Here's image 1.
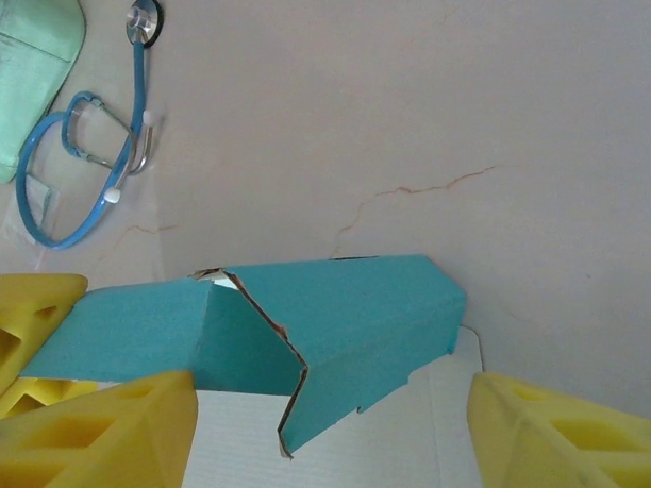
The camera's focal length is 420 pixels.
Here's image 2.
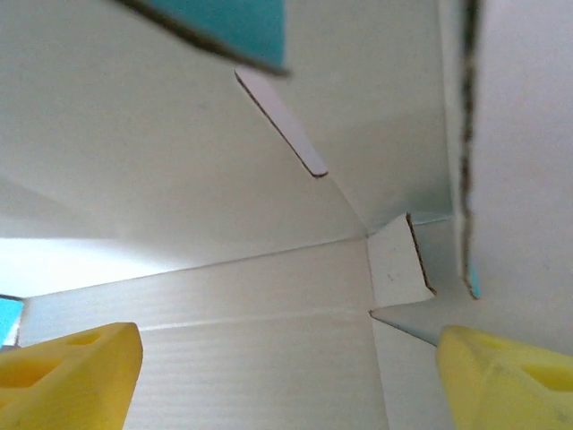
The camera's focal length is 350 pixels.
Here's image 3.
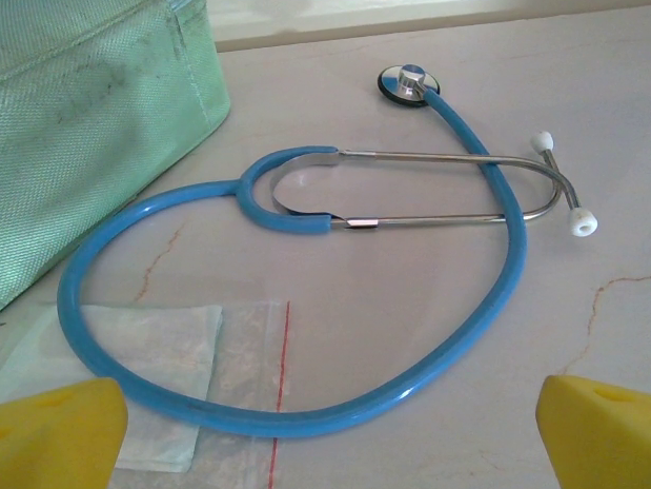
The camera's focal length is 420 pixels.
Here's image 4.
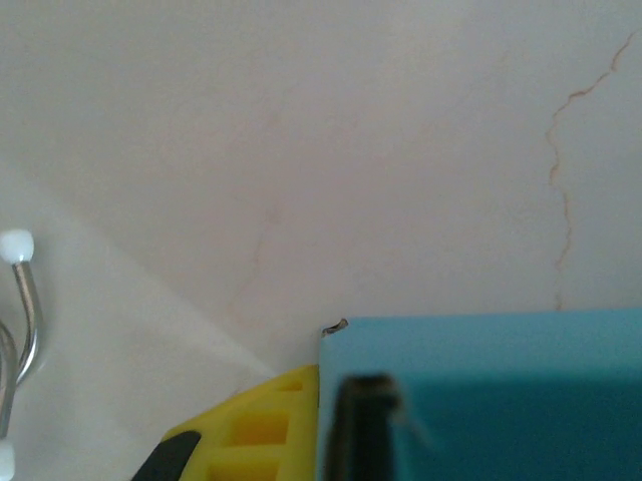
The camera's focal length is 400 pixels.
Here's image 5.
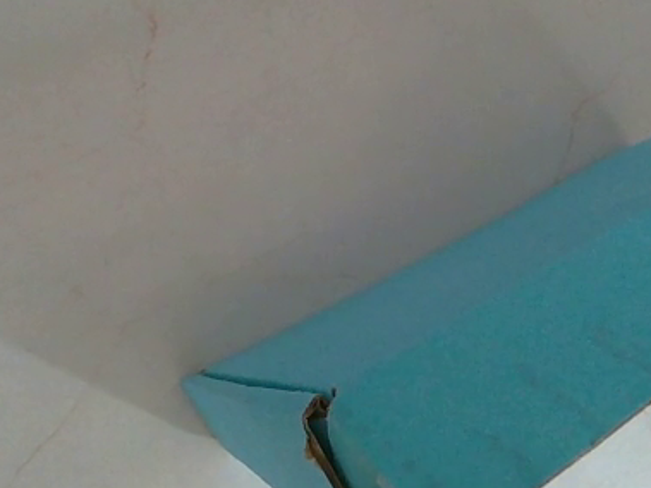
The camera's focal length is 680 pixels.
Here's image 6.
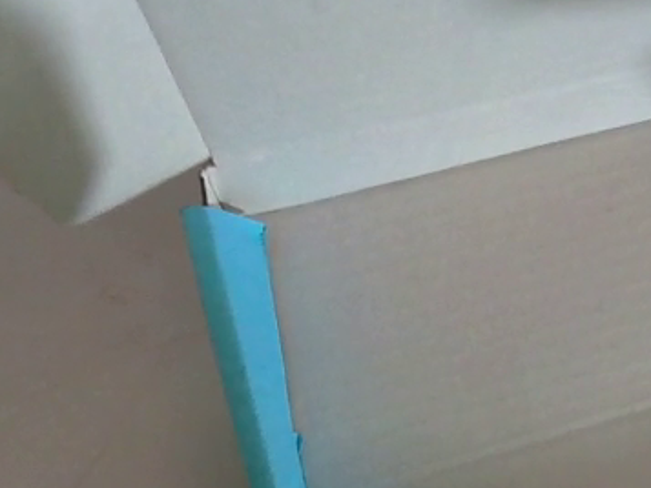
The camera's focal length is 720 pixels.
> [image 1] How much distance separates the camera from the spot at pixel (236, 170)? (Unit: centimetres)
29.3
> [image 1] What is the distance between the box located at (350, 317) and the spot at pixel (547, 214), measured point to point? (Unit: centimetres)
11.4
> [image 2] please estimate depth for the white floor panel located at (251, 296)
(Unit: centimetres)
13.9
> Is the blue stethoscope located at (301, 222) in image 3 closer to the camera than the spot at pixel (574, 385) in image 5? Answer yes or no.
No.
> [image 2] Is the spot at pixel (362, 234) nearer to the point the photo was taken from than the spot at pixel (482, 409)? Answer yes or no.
No.
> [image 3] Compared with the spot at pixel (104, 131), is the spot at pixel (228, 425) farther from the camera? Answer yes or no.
No.
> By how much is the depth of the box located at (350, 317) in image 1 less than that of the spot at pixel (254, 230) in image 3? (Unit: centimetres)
10.9
